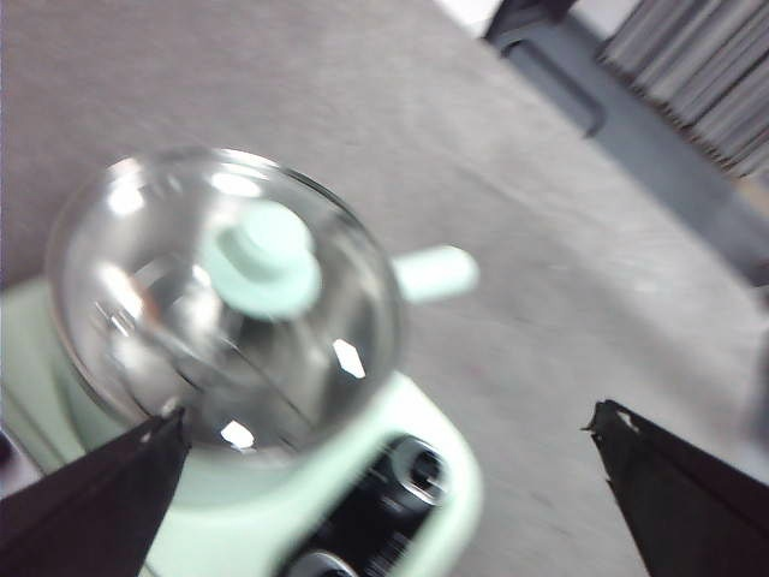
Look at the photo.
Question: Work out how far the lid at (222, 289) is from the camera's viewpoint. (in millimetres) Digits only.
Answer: 225

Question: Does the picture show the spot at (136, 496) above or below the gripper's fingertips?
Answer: below

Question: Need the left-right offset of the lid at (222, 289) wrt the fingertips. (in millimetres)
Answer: left: 71

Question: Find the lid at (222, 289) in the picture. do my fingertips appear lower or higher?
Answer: lower

